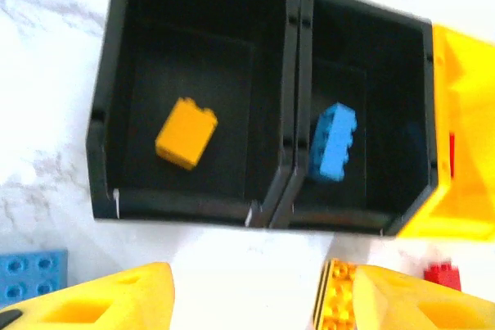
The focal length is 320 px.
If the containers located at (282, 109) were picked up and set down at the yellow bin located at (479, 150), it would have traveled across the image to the right.
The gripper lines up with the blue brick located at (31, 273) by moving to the left.
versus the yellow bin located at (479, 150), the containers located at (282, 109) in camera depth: closer
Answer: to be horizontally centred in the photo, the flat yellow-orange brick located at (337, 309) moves left.
